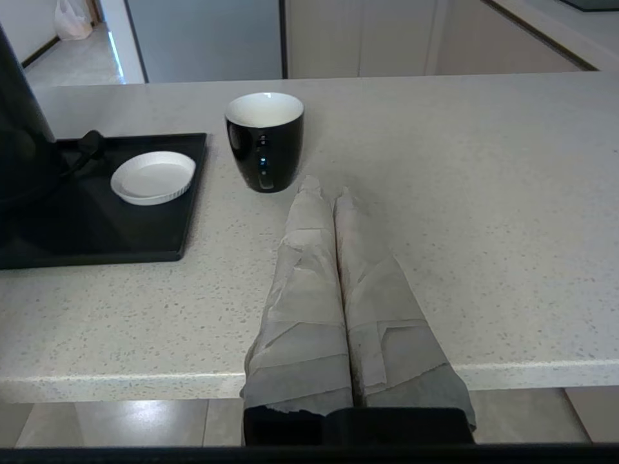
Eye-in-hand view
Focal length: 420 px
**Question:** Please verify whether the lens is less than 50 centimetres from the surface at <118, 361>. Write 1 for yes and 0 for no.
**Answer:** 1

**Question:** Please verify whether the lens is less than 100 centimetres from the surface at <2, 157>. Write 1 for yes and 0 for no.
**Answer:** 1

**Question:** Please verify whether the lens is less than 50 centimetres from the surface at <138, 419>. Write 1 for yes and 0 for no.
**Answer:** 0

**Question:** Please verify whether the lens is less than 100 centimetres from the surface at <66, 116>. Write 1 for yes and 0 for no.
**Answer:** 1

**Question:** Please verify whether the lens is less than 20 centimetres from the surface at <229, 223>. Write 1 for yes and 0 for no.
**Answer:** 0

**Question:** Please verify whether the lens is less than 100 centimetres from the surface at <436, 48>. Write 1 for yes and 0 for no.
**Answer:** 0

